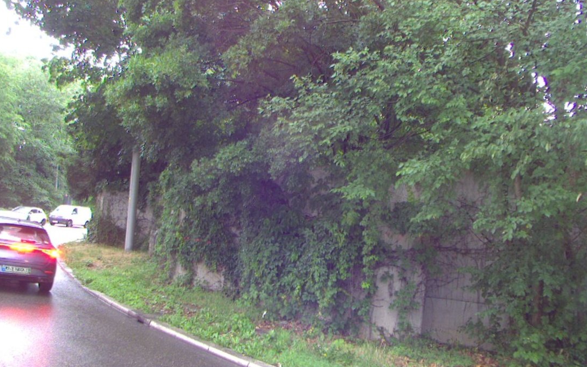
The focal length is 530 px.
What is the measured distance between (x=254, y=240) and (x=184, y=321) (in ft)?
6.67

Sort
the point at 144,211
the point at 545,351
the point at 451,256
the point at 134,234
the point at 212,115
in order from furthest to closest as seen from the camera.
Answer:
the point at 144,211 → the point at 134,234 → the point at 451,256 → the point at 212,115 → the point at 545,351

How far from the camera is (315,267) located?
899 cm

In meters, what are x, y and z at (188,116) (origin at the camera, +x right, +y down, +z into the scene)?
(-1.83, -1.10, 9.39)

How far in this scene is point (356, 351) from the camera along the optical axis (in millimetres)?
7827

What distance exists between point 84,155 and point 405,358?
2381 cm

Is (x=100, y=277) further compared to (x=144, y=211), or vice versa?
(x=144, y=211)

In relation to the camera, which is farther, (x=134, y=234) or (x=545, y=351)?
(x=134, y=234)

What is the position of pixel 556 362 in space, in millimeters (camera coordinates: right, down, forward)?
(3699, 2431, 7388)

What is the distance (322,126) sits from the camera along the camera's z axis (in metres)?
7.01

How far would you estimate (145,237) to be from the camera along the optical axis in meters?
24.2

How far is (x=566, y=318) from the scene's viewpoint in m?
8.89

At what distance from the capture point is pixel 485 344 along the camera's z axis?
962cm

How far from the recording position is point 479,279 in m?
8.41

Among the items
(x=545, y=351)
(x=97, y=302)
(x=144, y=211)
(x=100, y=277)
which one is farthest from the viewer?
(x=144, y=211)

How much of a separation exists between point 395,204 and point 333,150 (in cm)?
270

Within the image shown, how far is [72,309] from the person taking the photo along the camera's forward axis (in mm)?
9921

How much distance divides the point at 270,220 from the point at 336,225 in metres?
1.94

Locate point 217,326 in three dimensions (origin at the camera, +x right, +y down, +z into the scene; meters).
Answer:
(-1.38, 2.46, 9.34)

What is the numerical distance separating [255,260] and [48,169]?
6670 cm

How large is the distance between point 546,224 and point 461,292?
3.36 metres

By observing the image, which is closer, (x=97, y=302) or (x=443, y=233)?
(x=443, y=233)

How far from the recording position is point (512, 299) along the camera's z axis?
822 centimetres
